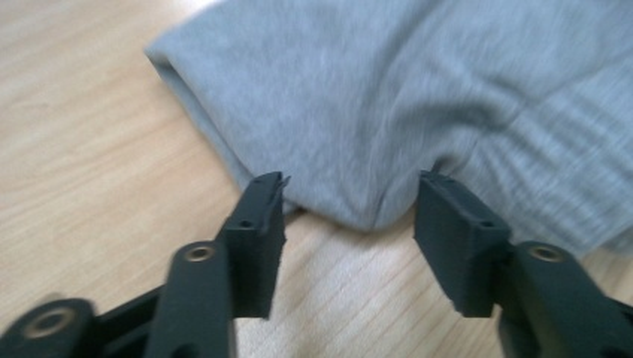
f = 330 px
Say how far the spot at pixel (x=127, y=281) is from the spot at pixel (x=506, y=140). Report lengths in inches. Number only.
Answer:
5.8
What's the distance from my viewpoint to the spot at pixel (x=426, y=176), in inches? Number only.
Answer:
4.1
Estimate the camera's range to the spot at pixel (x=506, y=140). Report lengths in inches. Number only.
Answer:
3.9
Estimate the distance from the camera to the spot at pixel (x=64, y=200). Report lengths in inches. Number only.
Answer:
6.0
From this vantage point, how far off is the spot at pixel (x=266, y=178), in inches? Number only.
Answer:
3.8
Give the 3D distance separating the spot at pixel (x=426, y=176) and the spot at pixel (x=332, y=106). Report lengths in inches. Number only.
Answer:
2.1
